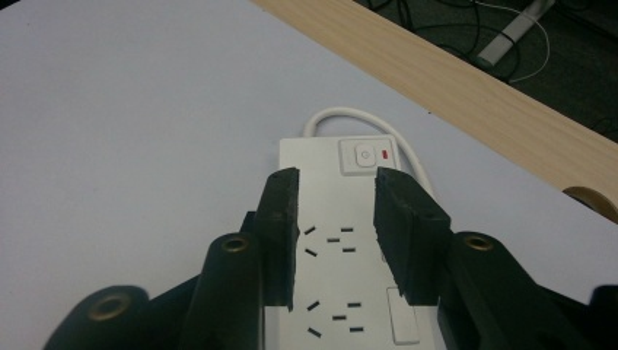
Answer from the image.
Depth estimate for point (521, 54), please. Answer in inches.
Roughly 46.2 in
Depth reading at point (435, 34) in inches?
Roughly 47.4 in
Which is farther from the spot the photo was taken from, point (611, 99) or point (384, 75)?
Point (611, 99)
